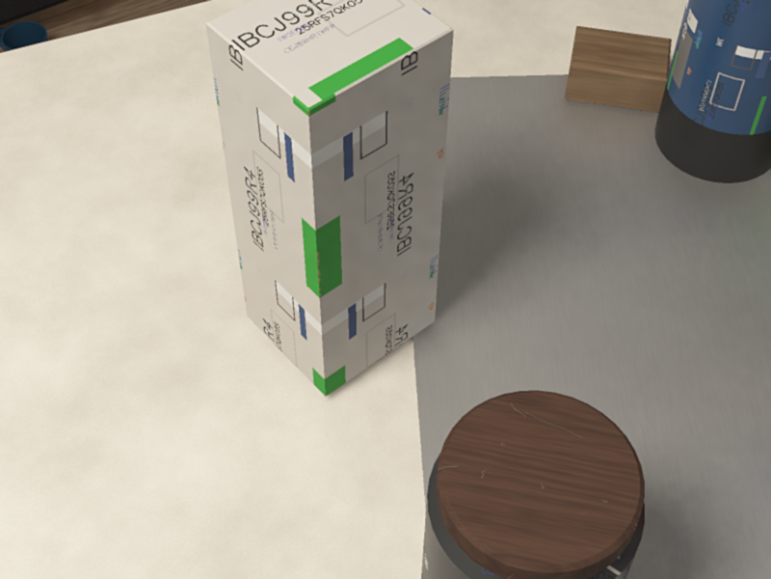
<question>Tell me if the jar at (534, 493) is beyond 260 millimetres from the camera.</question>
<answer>Yes</answer>
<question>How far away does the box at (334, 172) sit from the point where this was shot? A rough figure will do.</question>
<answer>About 485 millimetres</answer>
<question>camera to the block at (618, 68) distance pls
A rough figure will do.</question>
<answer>About 720 millimetres</answer>
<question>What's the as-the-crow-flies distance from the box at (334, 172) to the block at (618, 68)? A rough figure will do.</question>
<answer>About 300 millimetres</answer>
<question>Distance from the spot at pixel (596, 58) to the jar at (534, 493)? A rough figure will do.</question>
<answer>About 381 millimetres</answer>
